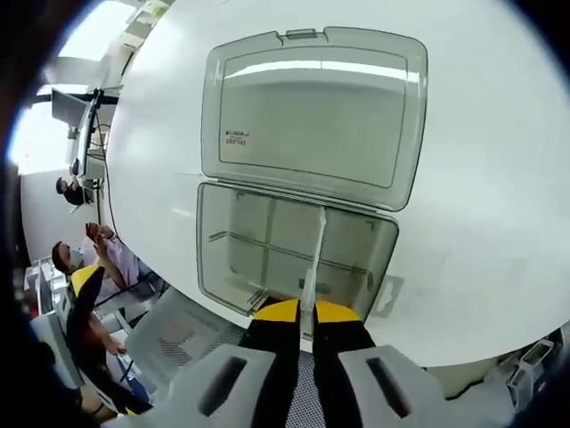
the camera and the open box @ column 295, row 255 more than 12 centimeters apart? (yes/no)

Yes.

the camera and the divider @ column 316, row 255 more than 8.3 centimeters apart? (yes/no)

Yes.

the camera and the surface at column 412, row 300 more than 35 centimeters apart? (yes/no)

No.

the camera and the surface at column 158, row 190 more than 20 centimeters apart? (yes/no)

Yes.

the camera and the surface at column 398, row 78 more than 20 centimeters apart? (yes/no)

No.

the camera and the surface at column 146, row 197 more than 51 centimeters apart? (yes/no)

No.

